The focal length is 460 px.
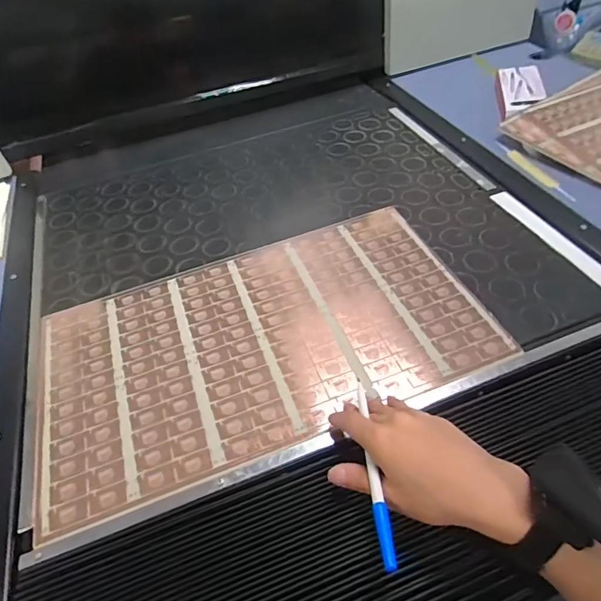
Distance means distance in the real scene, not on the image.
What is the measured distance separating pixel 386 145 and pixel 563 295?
16.48 inches

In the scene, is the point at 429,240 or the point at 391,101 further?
the point at 391,101

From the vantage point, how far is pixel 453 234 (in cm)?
65.1

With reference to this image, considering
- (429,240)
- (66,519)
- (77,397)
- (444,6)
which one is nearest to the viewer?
(66,519)

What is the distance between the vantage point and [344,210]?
71.7cm

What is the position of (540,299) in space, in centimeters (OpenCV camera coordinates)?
(28.4, -0.1, 54.9)

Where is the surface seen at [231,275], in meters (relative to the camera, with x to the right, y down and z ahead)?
(-0.094, -0.034, 0.634)

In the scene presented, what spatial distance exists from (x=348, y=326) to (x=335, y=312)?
0.027m

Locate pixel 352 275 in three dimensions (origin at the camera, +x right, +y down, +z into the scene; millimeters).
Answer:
(68, -33, 610)

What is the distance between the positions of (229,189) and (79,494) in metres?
0.511

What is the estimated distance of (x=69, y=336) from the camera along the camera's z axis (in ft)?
1.933

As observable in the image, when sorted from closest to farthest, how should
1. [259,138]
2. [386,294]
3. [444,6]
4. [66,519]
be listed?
1. [66,519]
2. [386,294]
3. [259,138]
4. [444,6]

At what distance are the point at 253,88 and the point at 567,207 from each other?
24.79 inches

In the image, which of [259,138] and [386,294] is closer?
[386,294]

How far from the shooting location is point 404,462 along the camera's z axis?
14.20 inches

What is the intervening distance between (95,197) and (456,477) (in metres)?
0.732

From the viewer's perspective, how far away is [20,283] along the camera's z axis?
0.671 metres

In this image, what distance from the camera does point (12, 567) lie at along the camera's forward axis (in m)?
0.408

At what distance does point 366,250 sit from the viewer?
25.28 inches

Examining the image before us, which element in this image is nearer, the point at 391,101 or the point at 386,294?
the point at 386,294

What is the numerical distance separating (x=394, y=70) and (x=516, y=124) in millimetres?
462

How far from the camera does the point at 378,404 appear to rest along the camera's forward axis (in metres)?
0.468

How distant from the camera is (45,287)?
66.0cm
